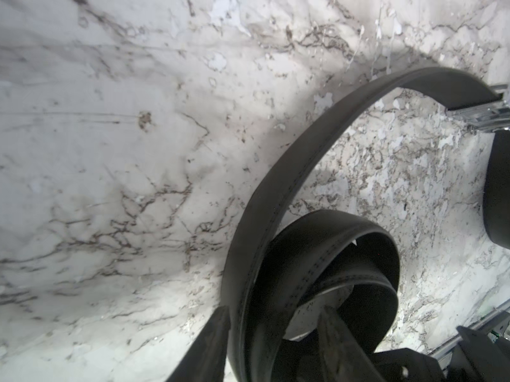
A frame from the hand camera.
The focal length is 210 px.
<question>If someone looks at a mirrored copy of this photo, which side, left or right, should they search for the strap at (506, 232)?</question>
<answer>left</answer>
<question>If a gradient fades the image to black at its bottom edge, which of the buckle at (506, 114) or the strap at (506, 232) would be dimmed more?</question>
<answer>the strap</answer>
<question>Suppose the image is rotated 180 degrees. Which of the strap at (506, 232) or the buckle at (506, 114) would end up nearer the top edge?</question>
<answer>the strap</answer>
